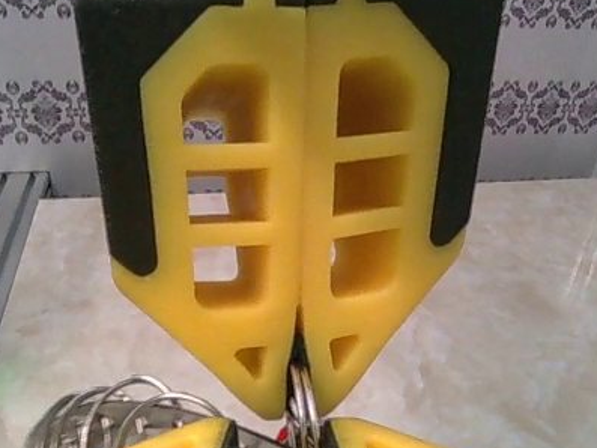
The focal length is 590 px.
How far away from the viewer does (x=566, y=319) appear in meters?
0.49

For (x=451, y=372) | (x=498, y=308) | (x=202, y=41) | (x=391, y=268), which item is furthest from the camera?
(x=498, y=308)

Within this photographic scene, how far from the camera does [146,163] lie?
2.84 inches

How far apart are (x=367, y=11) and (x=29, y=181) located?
2.070ft

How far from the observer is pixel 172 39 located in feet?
0.22

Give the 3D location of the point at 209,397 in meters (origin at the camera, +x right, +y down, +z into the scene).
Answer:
(-0.059, 0.115, 0.391)

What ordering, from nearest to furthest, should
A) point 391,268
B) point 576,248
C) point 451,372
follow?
point 391,268 → point 451,372 → point 576,248

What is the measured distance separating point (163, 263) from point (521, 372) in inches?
16.28

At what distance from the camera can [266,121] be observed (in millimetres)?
74

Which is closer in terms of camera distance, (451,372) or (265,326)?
(265,326)

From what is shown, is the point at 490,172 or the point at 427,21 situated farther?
the point at 490,172

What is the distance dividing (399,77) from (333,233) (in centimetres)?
2.3

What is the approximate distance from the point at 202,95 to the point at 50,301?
0.43m

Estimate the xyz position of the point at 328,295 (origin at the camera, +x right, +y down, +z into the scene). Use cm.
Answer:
(0.4, 1.0, 8.6)

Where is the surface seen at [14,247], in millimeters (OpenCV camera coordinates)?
(-255, 21, 521)

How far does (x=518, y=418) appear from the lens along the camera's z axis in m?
0.40

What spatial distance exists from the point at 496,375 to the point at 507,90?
0.41m

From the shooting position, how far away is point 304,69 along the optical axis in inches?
2.86

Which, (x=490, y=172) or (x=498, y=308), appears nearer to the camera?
(x=498, y=308)

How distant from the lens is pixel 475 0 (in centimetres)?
7.5

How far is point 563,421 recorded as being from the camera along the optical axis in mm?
398

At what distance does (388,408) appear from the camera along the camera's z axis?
0.40 metres

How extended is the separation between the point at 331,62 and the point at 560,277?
532 mm
